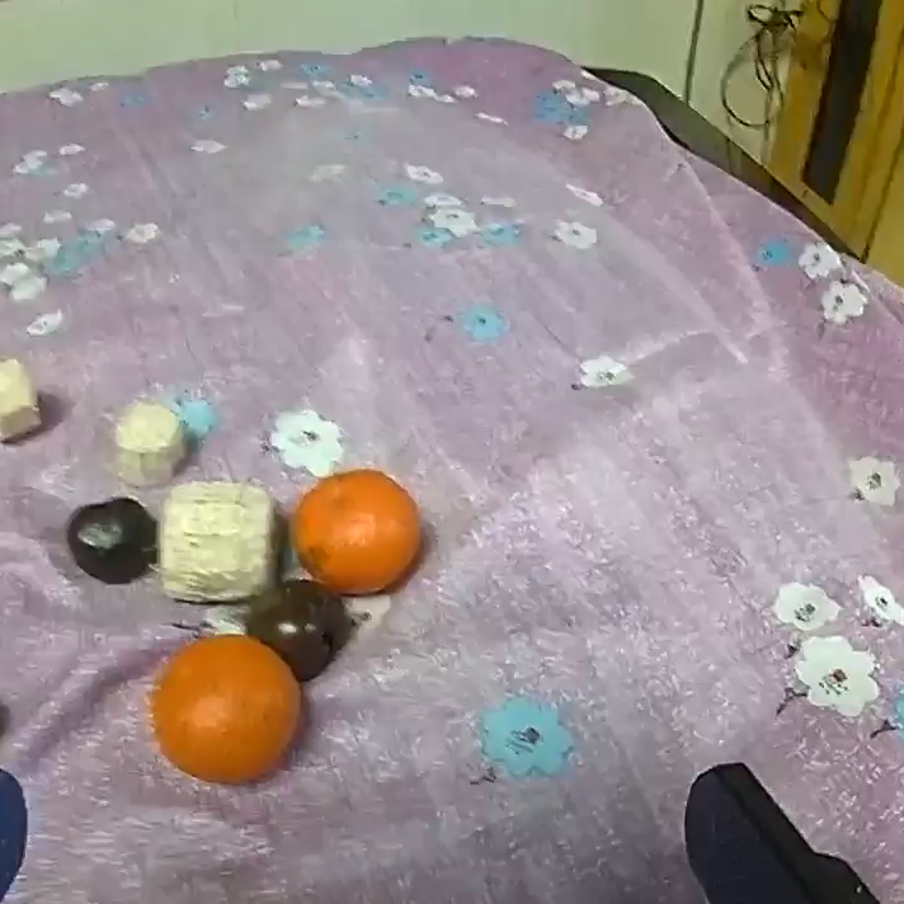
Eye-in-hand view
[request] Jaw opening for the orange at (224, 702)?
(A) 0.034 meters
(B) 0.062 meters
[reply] A
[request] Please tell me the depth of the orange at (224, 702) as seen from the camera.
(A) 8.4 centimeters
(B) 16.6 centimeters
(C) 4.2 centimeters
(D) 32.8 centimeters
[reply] B
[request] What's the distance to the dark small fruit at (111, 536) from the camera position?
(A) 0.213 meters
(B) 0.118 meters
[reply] A
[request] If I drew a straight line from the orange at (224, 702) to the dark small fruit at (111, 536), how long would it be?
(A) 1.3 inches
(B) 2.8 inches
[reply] B
